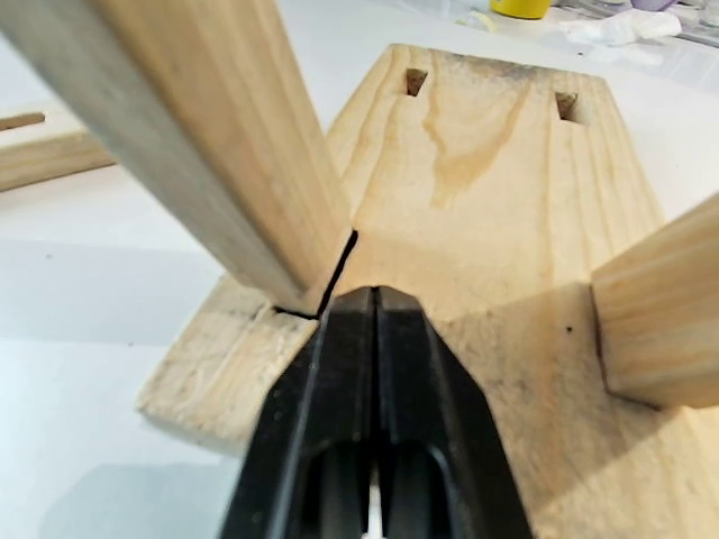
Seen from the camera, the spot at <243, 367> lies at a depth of 3.4 inches.
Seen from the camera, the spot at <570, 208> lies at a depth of 4.9 inches.
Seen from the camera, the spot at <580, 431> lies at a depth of 3.2 inches.
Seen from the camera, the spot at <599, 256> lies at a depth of 4.4 inches.
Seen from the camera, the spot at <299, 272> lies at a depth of 3.5 inches.
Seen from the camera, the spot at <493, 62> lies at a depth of 7.5 inches.
